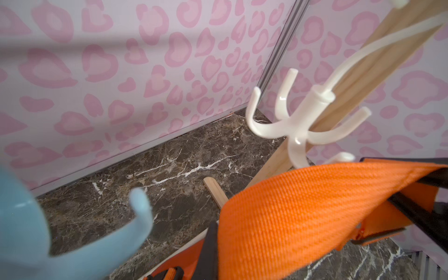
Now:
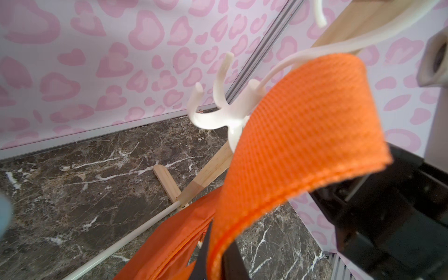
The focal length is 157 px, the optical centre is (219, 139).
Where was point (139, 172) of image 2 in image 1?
[185, 174]
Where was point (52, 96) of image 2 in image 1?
[116, 119]
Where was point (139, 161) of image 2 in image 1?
[184, 165]
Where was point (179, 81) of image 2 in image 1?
[208, 88]
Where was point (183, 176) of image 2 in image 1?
[224, 175]
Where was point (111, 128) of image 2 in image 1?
[159, 140]
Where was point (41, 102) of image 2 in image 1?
[109, 125]
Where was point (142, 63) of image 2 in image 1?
[176, 78]
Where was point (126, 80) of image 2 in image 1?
[166, 96]
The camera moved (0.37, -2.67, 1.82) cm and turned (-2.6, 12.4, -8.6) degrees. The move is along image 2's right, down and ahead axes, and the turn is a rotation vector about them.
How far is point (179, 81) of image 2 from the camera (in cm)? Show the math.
Match in image 1: (208, 88)
Lens distortion: small
With the camera's turn undone = (208, 88) rotated by (2.6, -12.4, 8.6) degrees = (181, 74)
Shift in y = 74 − 81 = -7 px, too small to triangulate
Depth ≈ 47.4 cm
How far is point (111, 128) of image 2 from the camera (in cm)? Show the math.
Match in image 1: (159, 140)
Lens distortion: small
With the camera's turn undone = (159, 140) rotated by (2.6, -12.4, 8.6) degrees = (117, 120)
Shift in y = 120 − 128 = -8 px, too small to triangulate
Depth ≈ 42.8 cm
